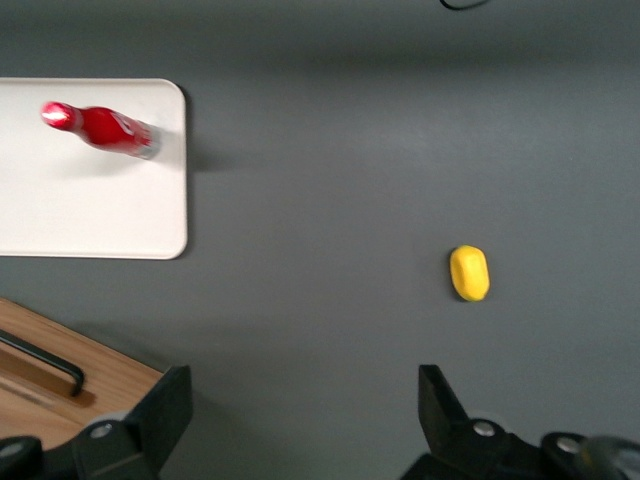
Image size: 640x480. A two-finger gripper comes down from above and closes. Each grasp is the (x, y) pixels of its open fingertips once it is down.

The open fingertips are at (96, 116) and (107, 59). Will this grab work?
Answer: No

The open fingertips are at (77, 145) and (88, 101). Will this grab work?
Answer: Yes

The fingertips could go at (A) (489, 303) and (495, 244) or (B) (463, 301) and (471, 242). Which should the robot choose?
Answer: B

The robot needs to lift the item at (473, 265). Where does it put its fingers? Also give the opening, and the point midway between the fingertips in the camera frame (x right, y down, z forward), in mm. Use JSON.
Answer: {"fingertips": [[445, 275], [488, 268]], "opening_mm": 66, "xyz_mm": [212, 47, 574]}

